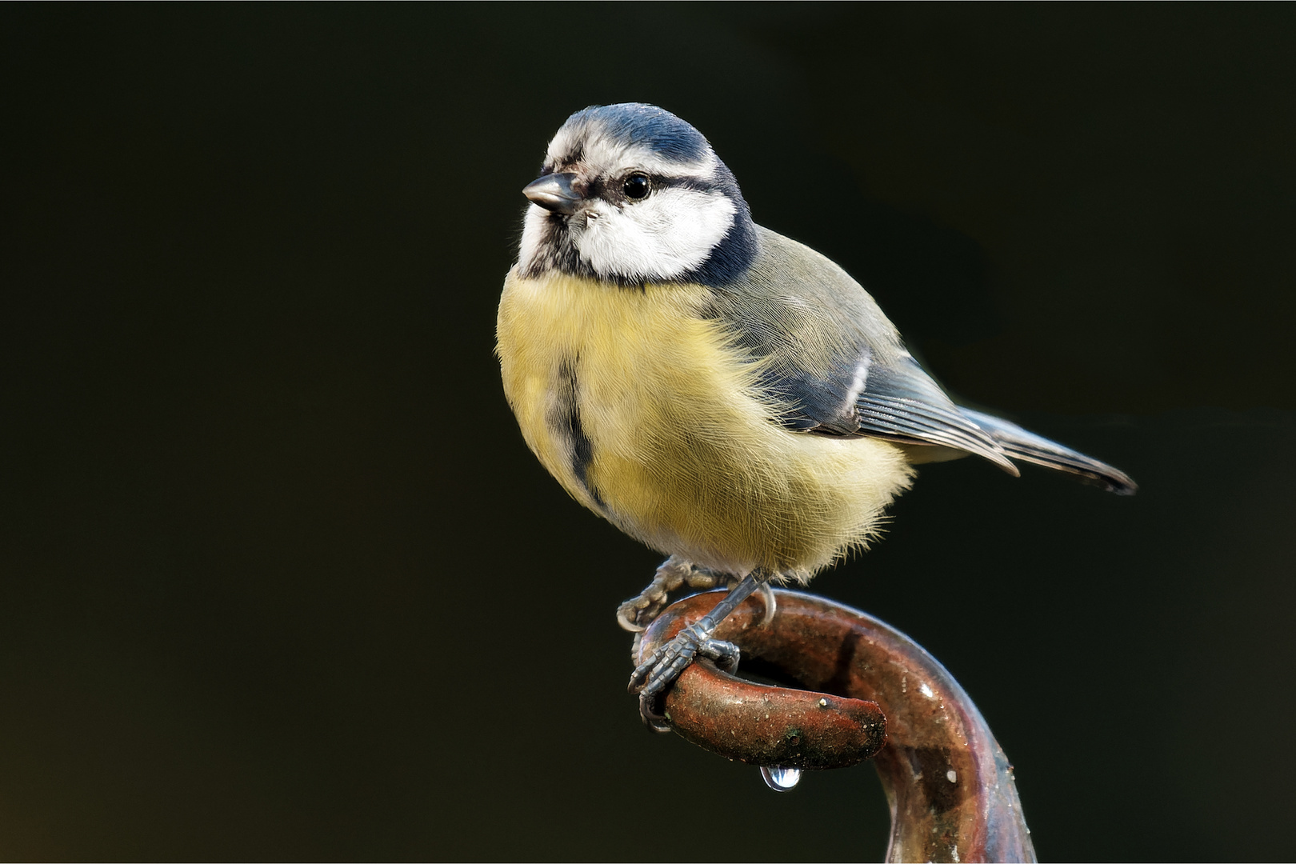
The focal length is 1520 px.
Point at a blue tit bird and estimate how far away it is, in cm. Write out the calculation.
Location: (714, 377)
Edge pixels: (538, 180), (865, 543)
Apparent size = sqrt((865 - 538)^2 + (543 - 180)^2) = 489 px
Physical size ≈ 7.1 cm
Distance from the camera = focal length * physical size / apparent size = 1520 * 7.1 / 489 = 22.1 cm
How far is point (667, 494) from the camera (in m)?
0.22
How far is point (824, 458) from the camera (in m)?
0.23
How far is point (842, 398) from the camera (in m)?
0.24
